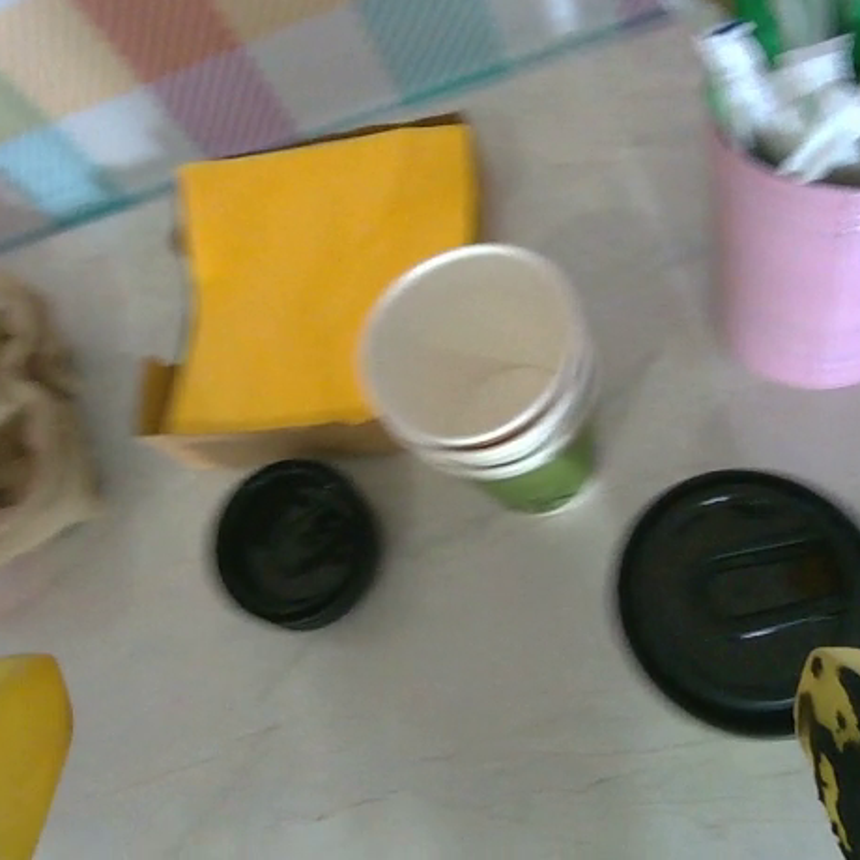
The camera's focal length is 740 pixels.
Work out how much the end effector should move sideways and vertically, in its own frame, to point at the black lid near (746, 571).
Move 10.6 cm to the right and 8.1 cm down.

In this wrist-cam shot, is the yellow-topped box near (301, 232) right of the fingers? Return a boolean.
False

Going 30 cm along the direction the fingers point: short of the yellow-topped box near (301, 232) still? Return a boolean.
True

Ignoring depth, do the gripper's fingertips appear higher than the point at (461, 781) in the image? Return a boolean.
True.

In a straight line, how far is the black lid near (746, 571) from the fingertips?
My estimate: 18.4 cm.

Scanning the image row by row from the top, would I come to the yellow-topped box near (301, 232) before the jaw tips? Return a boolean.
True.

